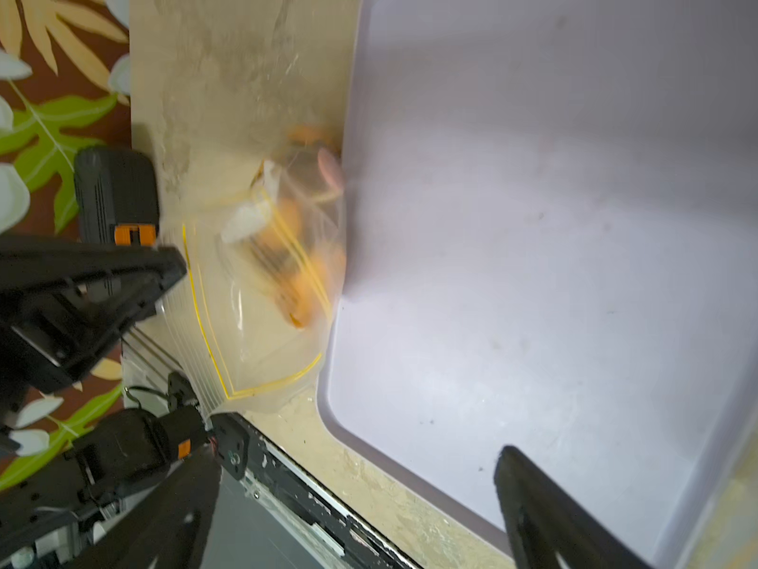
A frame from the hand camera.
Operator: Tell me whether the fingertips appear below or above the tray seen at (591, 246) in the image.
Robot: Below.
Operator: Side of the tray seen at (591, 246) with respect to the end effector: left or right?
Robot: Right.
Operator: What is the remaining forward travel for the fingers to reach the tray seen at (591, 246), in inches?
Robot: 5 in.
